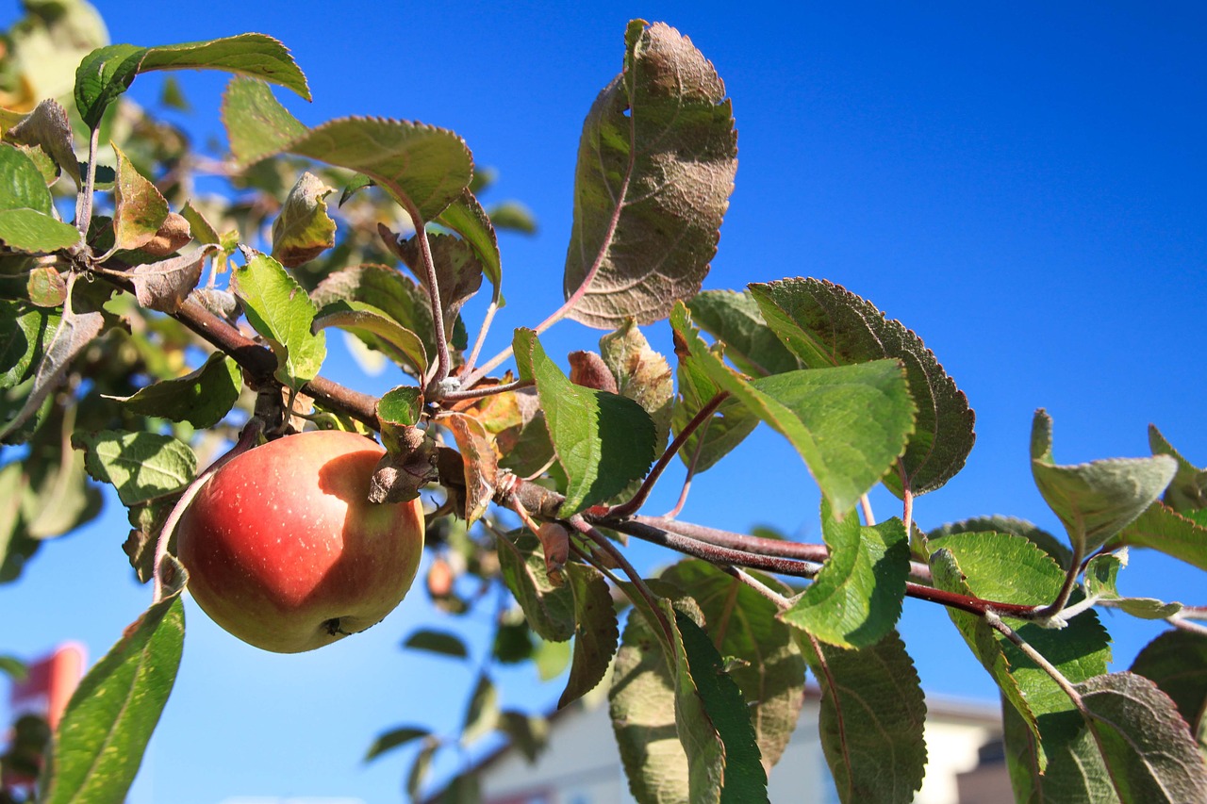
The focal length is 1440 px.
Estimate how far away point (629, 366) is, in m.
0.42
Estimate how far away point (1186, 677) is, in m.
0.50
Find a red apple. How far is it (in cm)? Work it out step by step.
Location: (298, 542)
Edges: (185, 566), (421, 516)
Size in the image = sqrt((421 - 185)^2 + (566 - 516)^2) = 241 px
True size: about 6.5 cm
Depth = focal length * true size / size in the image = 1440 * 6.5 / 241 = 38.8 cm
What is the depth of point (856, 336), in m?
0.40
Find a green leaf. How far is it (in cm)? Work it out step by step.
Location: (651, 184)
Edges: (617, 326), (677, 31)
Size in the image = sqrt((677 - 617)^2 + (326 - 31)^2) = 301 px
True size: about 9.2 cm
Depth = focal length * true size / size in the image = 1440 * 9.2 / 301 = 44.0 cm
